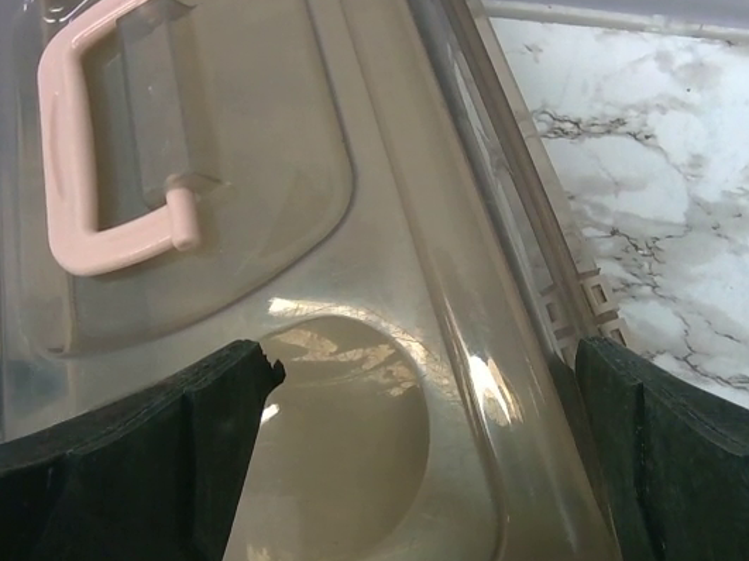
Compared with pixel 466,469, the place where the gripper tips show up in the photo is higher.
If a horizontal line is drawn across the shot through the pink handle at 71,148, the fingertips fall below it.
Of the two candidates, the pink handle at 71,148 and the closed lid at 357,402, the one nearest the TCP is the closed lid.
